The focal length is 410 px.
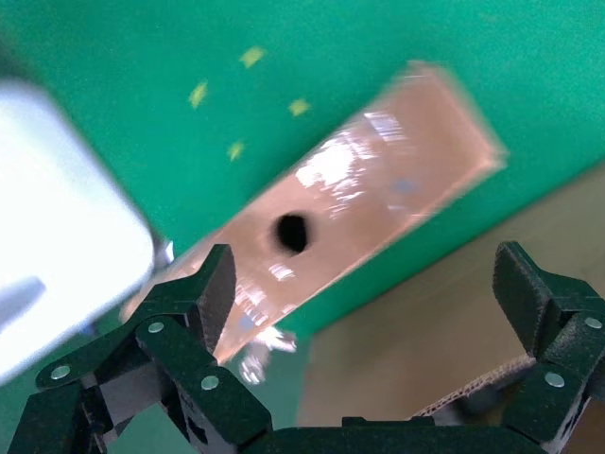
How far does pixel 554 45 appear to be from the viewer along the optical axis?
0.294 m

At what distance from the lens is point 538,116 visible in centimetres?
31.3

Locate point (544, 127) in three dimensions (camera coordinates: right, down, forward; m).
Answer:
(0.195, -0.080, 0.314)

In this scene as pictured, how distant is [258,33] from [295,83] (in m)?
0.046

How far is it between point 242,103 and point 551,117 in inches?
9.88

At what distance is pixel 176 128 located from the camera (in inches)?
14.51

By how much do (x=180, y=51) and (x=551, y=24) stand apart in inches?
11.34

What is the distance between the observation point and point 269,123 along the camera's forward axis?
35.1cm

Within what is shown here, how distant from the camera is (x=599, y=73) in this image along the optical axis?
0.967ft

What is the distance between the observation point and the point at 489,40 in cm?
30.0

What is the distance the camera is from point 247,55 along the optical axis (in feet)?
1.099

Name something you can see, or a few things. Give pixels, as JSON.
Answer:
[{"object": "box", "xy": [380, 181]}, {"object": "carton wall", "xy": [465, 303]}]

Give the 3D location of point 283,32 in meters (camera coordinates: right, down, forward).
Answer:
(-0.014, -0.151, 0.323)

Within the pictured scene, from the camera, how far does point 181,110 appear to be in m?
0.362

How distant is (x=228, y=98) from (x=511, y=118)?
9.13 inches
